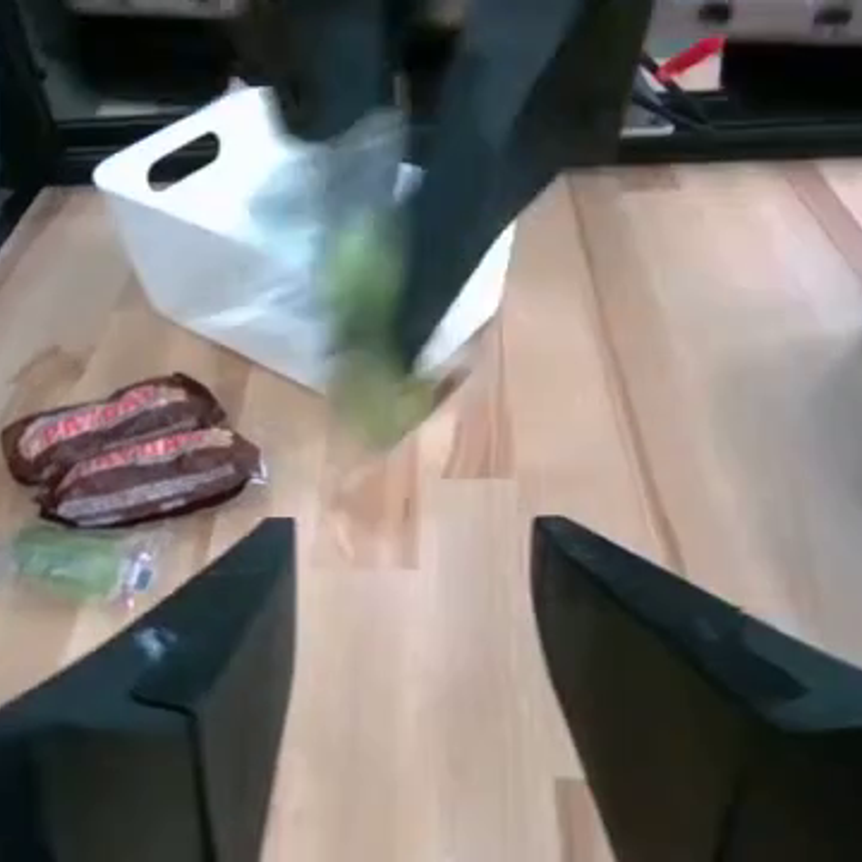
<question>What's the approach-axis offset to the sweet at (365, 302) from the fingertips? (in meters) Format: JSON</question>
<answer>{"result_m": 0.021}</answer>
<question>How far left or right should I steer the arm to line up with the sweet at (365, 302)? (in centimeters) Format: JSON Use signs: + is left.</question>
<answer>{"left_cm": 1.0}</answer>
